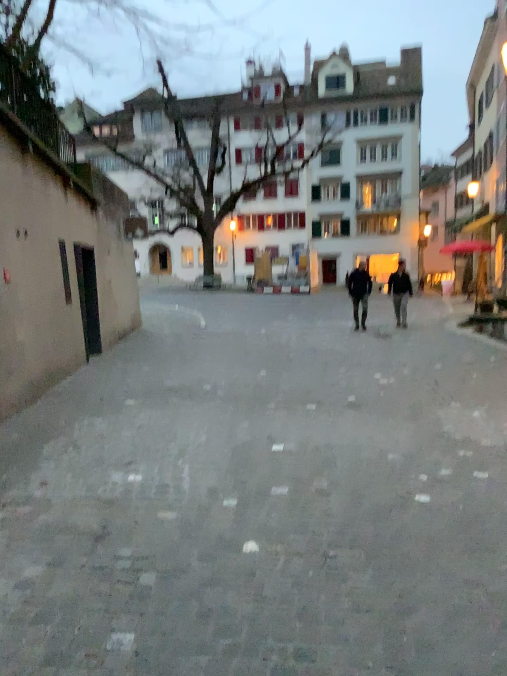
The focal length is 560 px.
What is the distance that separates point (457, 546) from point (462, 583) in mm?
333

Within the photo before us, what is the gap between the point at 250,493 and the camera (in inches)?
135

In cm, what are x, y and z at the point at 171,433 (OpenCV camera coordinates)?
(-67, 85, 466)

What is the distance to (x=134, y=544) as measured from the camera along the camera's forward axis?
278cm

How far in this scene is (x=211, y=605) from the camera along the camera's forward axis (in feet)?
7.54

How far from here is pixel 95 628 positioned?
214 cm

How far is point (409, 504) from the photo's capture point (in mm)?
3244

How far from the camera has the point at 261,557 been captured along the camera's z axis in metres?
2.67

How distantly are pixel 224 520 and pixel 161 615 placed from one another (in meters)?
0.87

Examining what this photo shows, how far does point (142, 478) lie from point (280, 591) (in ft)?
5.03

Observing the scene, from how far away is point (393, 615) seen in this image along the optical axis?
87.5 inches

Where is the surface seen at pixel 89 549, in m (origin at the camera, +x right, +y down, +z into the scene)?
(-0.79, 1.06, 2.73)

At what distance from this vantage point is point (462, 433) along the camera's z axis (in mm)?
4539

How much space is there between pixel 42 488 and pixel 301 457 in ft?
5.80

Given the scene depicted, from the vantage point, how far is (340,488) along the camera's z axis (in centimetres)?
350

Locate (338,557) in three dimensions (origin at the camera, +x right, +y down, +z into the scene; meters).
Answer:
(0.41, 1.08, 2.66)
